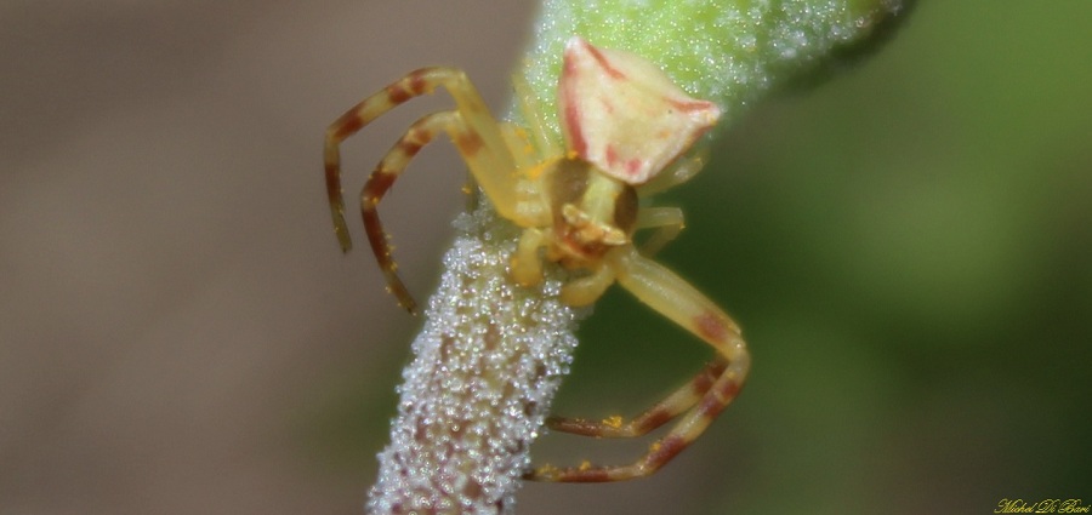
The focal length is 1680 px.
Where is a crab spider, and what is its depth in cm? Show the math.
Location: (573, 212)
Edge pixels: (456, 70), (729, 401)
Size in pixels = √((729 - 456)² + (401 - 70)²) = 429 px
True size ≈ 1.3 cm
Depth = focal length × true size / size in pixels = 1680 × 1.3 / 429 = 5.1 cm
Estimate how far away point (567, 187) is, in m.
0.051
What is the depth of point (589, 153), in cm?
5.0
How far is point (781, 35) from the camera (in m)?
0.048
